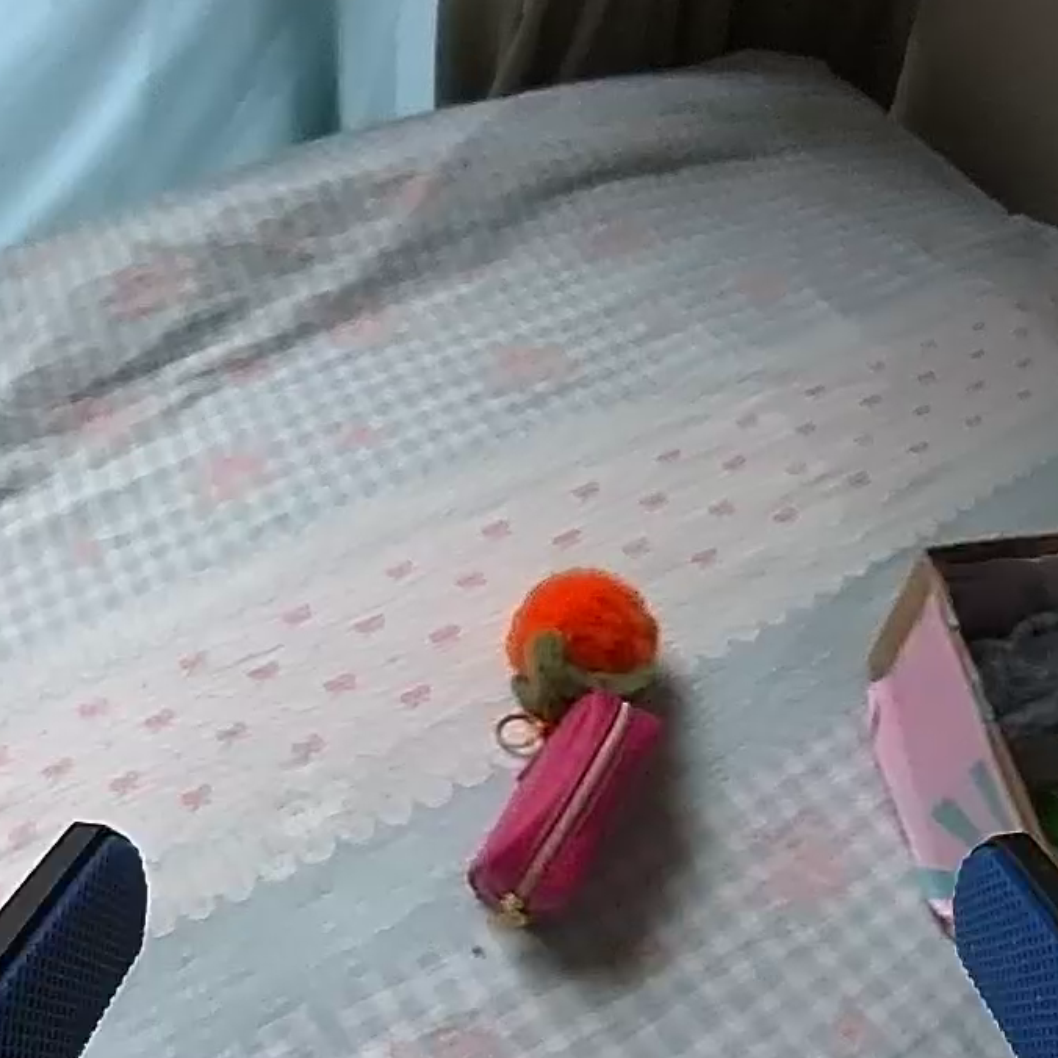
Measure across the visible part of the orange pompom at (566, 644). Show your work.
Physical size ~ 7.4 cm
Endpoints: (507, 662), (656, 618)
Apparent size = sqrt((656 - 507)**2 + (662 - 618)**2) = 155 px
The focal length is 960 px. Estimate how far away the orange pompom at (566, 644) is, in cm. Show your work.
Depth = focal length * physical size / apparent size = 960 * 7.4 / 155 = 45.8 cm
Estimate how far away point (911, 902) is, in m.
0.433
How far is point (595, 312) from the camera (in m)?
0.620
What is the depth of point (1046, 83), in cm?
81.3
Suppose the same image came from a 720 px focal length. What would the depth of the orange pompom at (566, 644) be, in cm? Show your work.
Depth = focal length * physical size / apparent size = 720 * 7.4 / 155 = 34.4 cm
